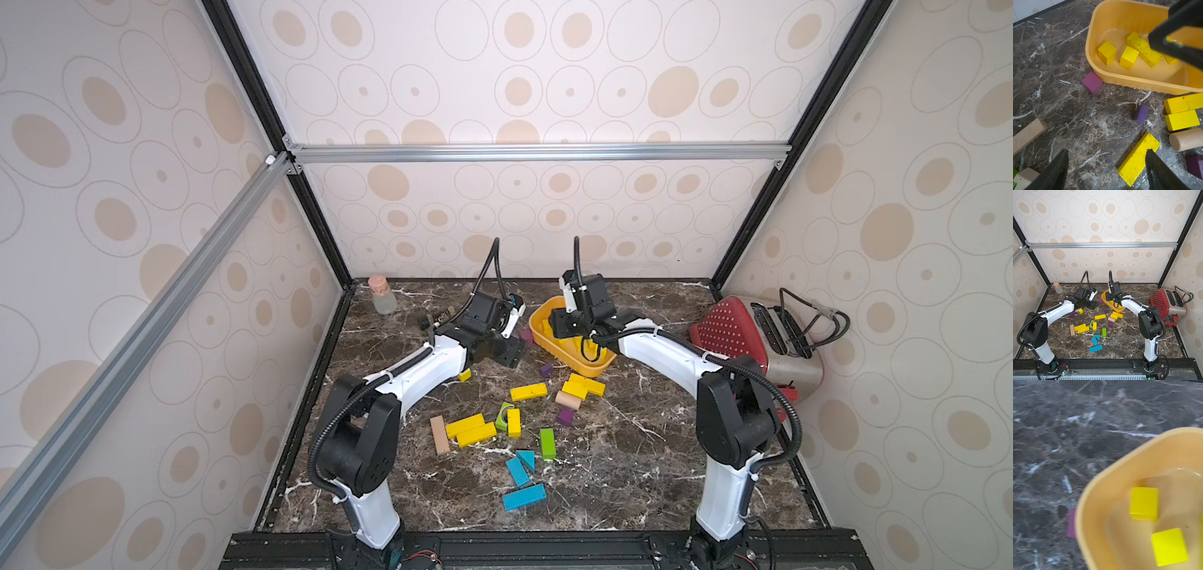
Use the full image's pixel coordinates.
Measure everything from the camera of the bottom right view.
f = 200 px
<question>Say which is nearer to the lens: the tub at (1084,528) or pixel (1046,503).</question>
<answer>It's the tub at (1084,528).</answer>
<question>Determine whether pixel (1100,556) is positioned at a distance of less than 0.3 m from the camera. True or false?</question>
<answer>true</answer>
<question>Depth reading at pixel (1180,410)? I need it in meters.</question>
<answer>About 0.284 m from the camera.</answer>
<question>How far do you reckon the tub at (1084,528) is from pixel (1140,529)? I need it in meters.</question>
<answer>0.075 m</answer>
